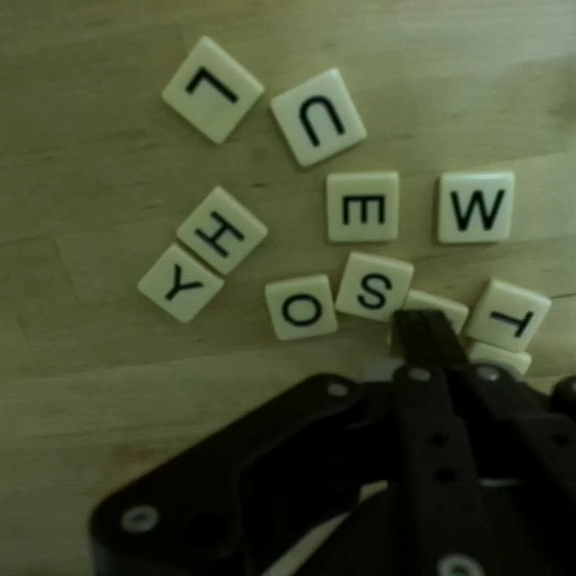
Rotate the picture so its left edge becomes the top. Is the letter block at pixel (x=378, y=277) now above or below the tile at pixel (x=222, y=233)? below
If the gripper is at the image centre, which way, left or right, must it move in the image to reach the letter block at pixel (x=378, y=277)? right
